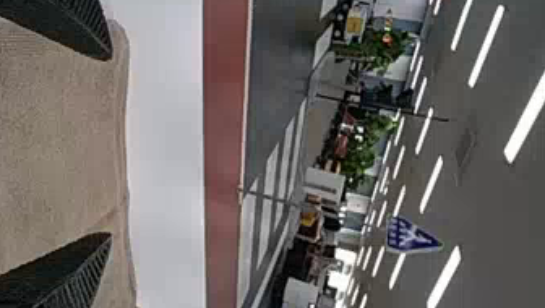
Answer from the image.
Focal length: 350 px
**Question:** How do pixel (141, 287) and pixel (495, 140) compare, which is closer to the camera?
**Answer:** Pixel (141, 287).

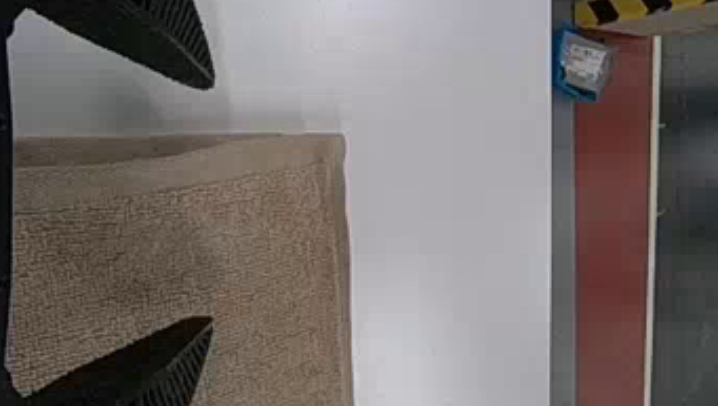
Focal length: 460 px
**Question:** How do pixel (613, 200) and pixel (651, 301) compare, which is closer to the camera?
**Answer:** Pixel (613, 200).

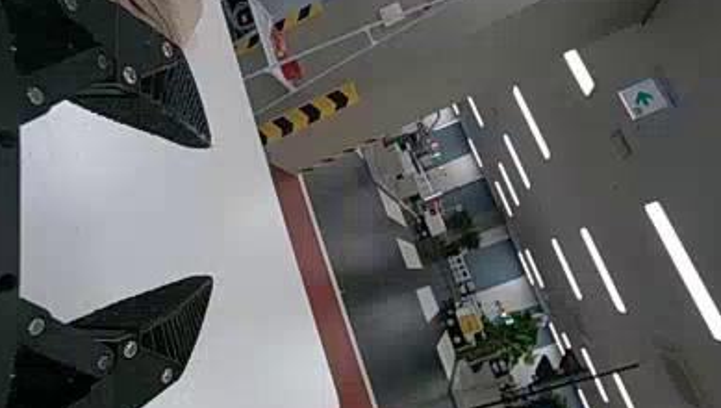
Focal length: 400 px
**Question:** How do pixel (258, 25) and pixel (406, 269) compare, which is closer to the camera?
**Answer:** Pixel (258, 25).

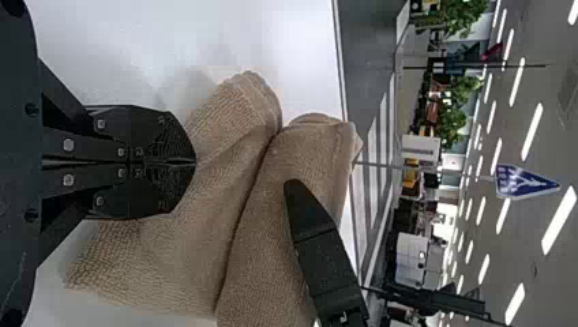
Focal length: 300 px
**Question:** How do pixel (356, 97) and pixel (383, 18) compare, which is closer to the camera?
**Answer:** Pixel (356, 97).

